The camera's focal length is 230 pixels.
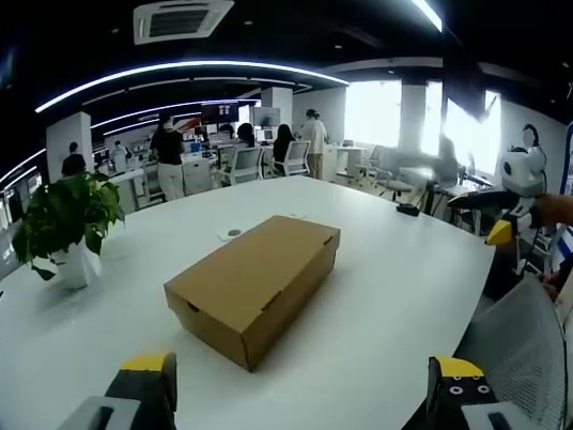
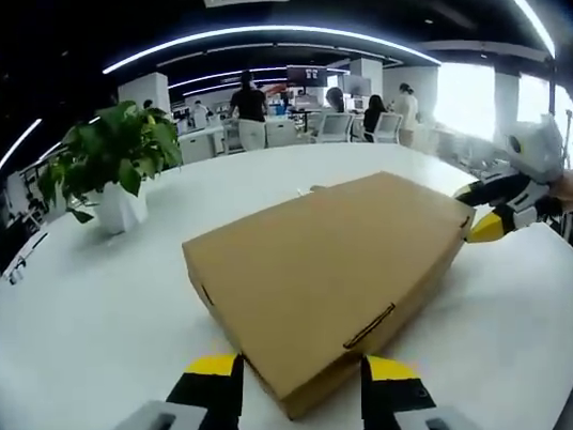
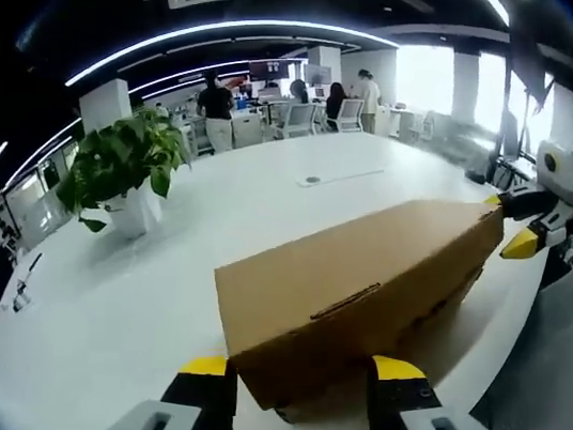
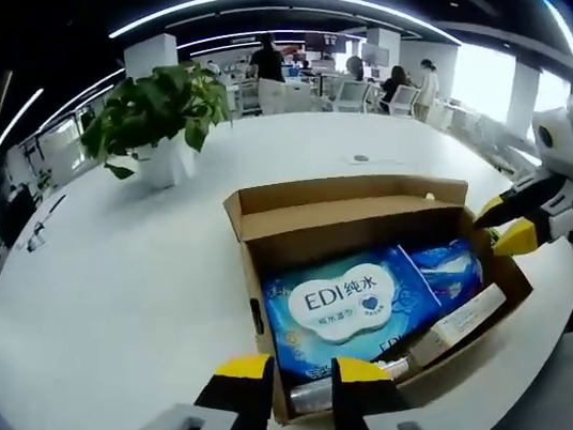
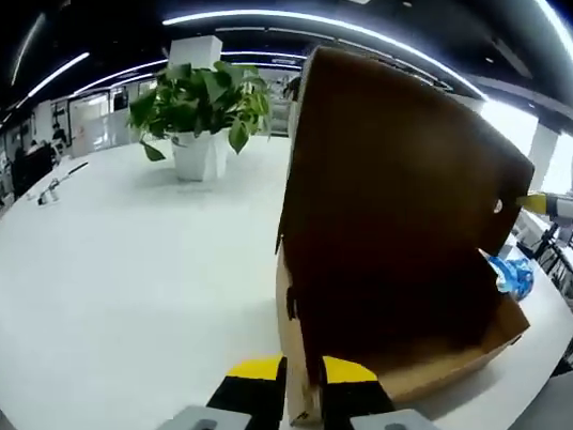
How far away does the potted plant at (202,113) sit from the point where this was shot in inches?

16.0 inches

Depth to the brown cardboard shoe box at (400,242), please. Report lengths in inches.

8.9 inches

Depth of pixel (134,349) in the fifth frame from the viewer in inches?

6.7 inches

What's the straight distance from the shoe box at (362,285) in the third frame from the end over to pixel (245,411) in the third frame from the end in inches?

7.7 inches

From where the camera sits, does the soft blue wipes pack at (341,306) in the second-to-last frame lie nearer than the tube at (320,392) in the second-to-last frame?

no

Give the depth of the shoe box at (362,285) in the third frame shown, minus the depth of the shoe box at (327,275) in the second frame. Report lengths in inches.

-1.2 inches

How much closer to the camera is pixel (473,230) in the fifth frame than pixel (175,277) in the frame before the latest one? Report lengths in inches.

2.4 inches

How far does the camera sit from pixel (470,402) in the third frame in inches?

4.6 inches

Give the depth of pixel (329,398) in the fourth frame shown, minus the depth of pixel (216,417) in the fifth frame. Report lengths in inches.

3.5 inches

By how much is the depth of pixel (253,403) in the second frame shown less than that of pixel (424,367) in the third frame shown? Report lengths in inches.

1.7 inches

